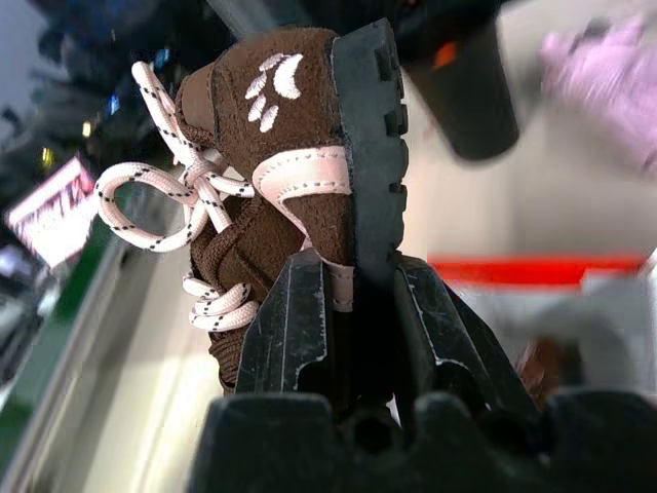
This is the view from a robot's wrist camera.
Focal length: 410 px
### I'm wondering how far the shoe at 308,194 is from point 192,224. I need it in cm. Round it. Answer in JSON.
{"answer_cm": 5}

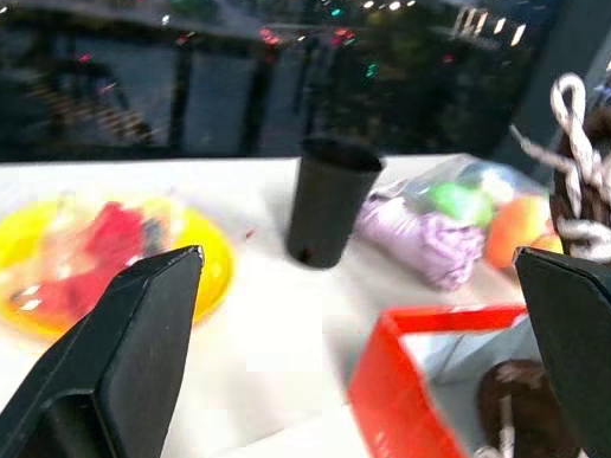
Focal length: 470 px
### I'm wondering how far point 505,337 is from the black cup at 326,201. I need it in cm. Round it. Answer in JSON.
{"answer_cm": 18}

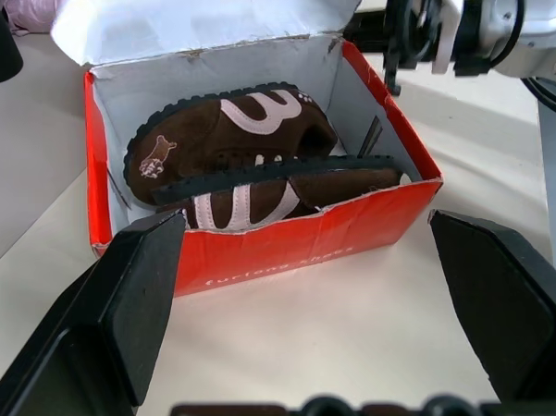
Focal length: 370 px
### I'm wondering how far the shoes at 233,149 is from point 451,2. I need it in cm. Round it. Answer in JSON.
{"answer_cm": 17}

